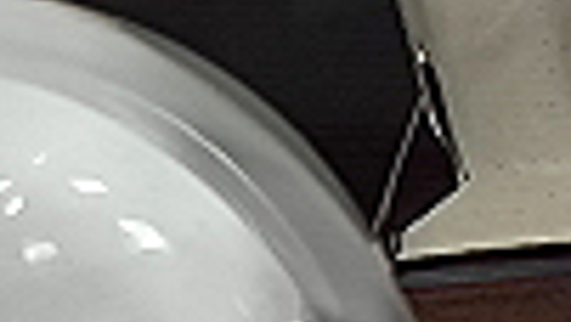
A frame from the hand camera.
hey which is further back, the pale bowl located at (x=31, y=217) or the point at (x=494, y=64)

the point at (x=494, y=64)

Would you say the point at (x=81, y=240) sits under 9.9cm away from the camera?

no

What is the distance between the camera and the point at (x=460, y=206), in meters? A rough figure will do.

0.72m

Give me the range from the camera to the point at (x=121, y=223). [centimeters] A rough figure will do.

17cm

